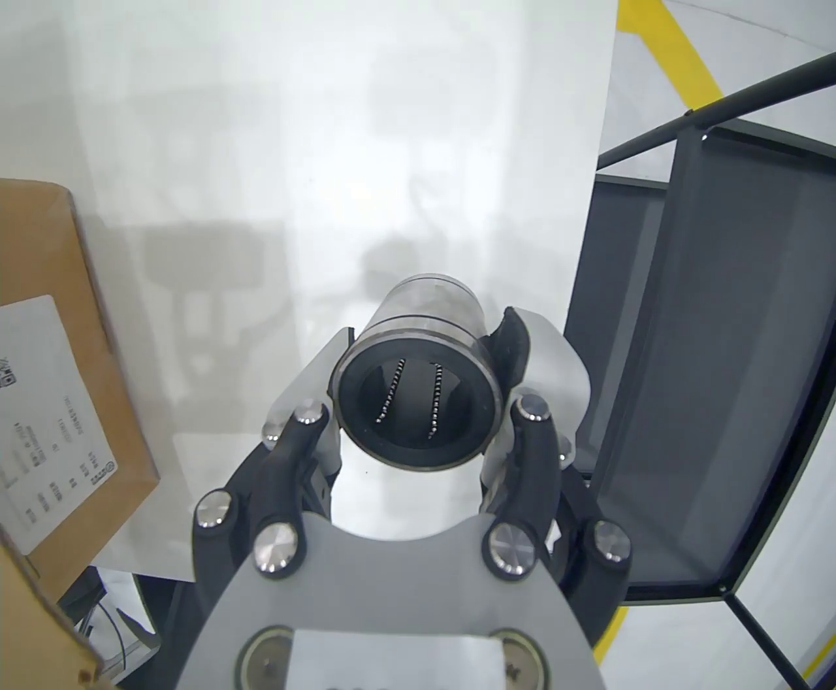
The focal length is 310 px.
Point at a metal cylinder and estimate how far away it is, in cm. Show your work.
Pixel: (434, 319)
Endpoints: (332, 394), (490, 358)
Size in the image = sqrt((490 - 332)**2 + (394 - 358)**2) = 162 px
Actual size ~ 5.0 cm
Distance from the camera = focal length * actual size / size in the image = 310 * 5.0 / 162 = 9.6 cm
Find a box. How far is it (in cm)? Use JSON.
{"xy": [76, 468], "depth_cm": 19.1}
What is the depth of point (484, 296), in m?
0.206
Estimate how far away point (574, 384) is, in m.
0.090
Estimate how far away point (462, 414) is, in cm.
10.0
